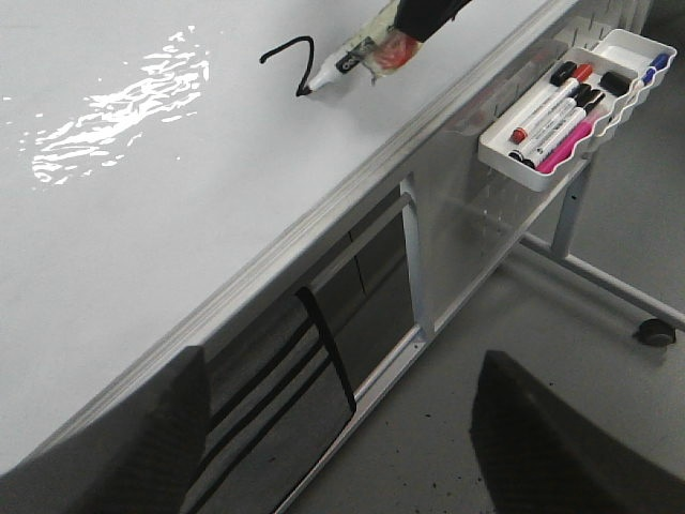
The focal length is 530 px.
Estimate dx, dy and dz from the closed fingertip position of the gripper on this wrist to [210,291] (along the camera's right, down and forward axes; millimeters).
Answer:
(-79, 0, 199)

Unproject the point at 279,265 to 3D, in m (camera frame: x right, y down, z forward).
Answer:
(-0.040, 0.019, 0.333)

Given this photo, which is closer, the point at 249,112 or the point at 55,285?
the point at 55,285

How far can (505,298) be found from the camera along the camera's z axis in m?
1.20

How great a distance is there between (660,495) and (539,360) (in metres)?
1.12

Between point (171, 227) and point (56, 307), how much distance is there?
0.231ft

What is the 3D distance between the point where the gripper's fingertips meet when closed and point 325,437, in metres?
0.53

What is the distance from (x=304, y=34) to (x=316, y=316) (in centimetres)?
23.3

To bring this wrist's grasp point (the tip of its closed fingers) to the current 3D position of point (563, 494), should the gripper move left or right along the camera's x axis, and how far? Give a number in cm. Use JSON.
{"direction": "right", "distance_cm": 3.2}

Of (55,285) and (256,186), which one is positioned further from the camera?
(256,186)

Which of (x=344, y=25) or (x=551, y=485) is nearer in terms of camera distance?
(x=551, y=485)

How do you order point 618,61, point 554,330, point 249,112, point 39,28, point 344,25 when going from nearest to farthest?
point 39,28 → point 249,112 → point 344,25 → point 618,61 → point 554,330

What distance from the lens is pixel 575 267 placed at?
1146 millimetres

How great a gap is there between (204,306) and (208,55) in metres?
0.15

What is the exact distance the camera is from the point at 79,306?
0.914 ft

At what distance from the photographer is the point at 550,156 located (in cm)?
53.7

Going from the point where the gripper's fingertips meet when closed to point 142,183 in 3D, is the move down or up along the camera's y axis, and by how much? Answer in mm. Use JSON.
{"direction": "up", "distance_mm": 61}

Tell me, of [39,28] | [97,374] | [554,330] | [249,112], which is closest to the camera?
[39,28]

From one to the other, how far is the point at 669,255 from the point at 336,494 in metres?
0.89

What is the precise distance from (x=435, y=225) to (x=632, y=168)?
1029 millimetres

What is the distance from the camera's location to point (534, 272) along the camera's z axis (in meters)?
1.23

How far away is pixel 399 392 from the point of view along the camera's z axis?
3.612 feet

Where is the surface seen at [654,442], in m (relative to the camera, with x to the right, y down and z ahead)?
(0.570, 0.379, 0.975)

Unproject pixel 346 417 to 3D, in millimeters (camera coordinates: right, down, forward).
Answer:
(4, 216, 631)

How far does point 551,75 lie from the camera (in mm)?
605

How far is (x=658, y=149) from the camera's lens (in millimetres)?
1385

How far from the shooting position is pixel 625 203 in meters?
1.30
